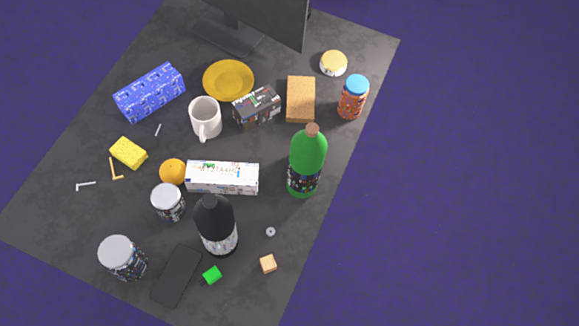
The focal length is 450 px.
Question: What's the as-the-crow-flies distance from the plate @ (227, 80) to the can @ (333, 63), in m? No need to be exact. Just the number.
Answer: 0.3

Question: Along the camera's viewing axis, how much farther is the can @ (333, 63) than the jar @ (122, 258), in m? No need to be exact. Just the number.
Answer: 0.4

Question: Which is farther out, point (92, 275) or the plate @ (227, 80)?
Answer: plate @ (227, 80)

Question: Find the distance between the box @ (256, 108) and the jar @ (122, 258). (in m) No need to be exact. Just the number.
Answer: 0.5

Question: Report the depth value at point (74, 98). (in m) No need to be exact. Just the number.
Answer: 2.3

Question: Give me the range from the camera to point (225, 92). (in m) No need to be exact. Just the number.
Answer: 1.4

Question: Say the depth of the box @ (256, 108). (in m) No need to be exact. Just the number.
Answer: 1.3

